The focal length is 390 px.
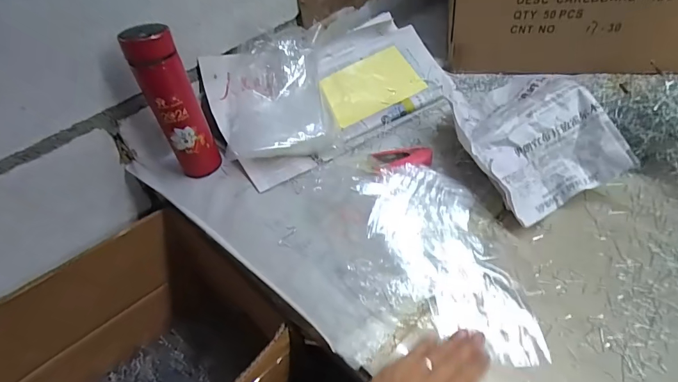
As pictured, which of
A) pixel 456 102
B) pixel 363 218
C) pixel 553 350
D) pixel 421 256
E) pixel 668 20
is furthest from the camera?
pixel 668 20

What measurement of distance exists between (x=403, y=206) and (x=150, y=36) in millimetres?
406

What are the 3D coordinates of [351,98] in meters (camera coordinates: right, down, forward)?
(0.023, -0.174, 0.742)

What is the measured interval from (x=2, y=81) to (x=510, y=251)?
0.82m

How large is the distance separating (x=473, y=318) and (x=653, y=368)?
0.17 m

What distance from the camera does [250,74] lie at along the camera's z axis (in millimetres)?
733

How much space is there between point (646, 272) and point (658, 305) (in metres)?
0.04

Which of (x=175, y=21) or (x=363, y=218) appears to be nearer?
(x=363, y=218)

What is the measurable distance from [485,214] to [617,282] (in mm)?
164

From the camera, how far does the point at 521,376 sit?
1.270 feet

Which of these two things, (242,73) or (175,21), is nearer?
(175,21)

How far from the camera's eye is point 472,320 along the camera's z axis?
1.416 feet

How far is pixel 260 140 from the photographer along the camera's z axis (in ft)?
2.12

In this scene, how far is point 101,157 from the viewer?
0.63 m

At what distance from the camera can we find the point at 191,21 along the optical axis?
640mm

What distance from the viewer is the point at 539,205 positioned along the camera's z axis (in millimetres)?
535

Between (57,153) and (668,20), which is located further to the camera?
(668,20)

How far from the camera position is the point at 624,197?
0.54 metres

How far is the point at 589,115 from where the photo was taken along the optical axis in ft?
1.75

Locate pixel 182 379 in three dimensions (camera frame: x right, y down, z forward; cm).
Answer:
(-27.6, 33.4, 69.4)

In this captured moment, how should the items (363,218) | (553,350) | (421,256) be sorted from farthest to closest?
(363,218) > (421,256) > (553,350)

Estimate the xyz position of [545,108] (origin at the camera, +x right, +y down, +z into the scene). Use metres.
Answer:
(0.293, -0.117, 0.554)

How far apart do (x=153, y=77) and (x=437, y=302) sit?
0.47 metres
